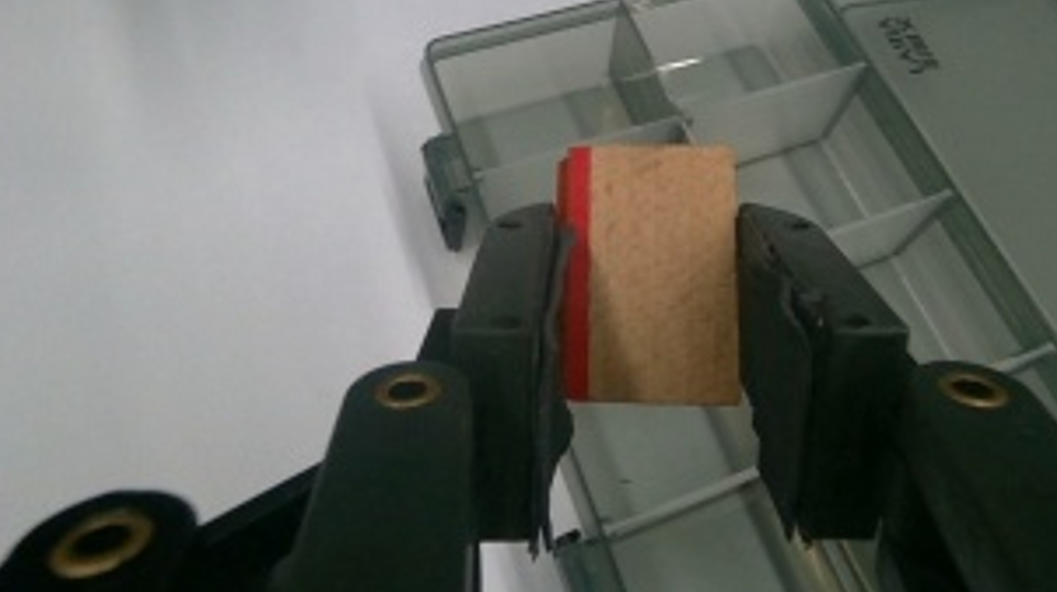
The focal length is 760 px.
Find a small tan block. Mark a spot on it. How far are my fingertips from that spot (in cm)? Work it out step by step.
Where the fingertips would meet: at (643, 275), depth: about 11.2 cm
Small tan block: at (656, 306), depth: about 8.8 cm
Forward = object depth - fingertip depth = 8.8 - 11.2 = -2.4 cm
Right of the fingertips: about 0.0 cm
Down from the fingertips: about 0.2 cm
Straight-line distance = sqrt(forward^2 + right^2 + down^2) = sqrt((-2.4)^2 + 0.0^2 + 0.2^2) = 2.4 cm
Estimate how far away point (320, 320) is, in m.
0.229
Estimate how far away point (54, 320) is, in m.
0.225
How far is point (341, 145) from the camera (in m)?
0.258
